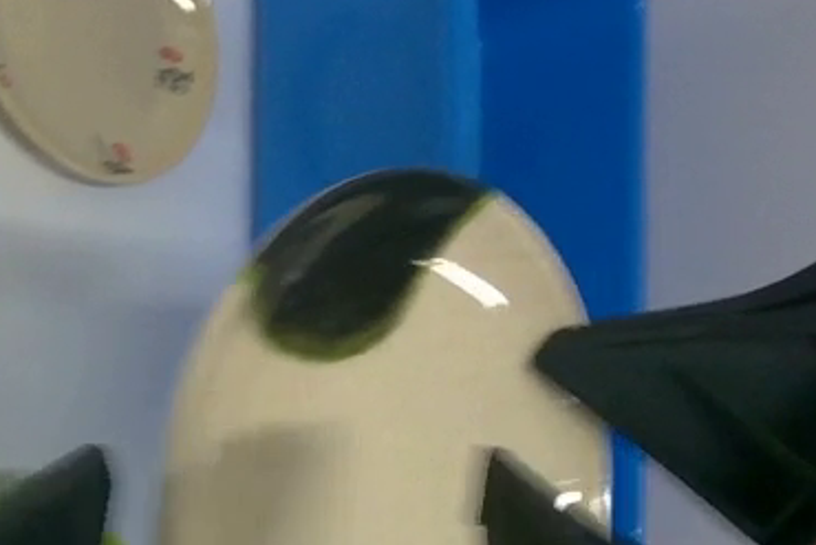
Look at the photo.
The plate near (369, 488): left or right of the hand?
Right
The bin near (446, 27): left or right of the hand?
Right
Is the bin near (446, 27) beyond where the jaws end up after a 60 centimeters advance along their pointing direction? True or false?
False
